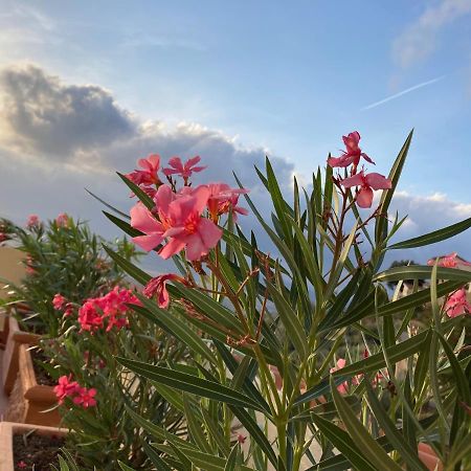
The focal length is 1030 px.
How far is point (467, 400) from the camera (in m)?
0.735
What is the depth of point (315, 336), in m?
0.880
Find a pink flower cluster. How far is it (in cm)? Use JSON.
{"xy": [180, 210], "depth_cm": 77.3}
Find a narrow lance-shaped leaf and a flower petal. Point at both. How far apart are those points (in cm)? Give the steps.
Narrow lance-shaped leaf: pixel (189, 383), depth ≈ 85.5 cm
Flower petal: pixel (143, 220), depth ≈ 80.5 cm
Gap across the image ≈ 13.9 cm
Depth gap = 85.5 − 80.5 = 5.0 cm
Distance = √(gap across the image² + depth gap²) = √(13.9² + 5.0²) = 14.8 cm
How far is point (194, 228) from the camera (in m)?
0.773
